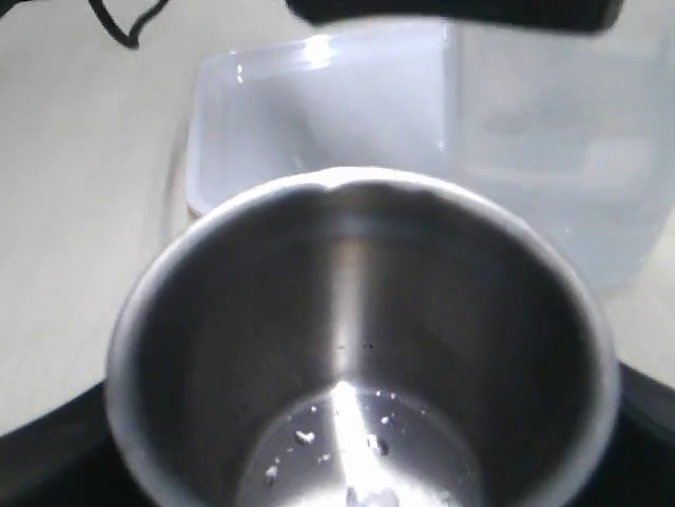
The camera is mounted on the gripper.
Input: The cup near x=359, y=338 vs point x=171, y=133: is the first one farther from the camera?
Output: no
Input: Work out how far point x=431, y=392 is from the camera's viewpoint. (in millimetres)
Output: around 115 millimetres
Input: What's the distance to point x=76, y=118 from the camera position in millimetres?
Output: around 333 millimetres
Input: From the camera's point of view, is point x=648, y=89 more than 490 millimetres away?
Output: no
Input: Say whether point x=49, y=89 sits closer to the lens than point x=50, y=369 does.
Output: no
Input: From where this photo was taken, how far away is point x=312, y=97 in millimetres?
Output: around 324 millimetres
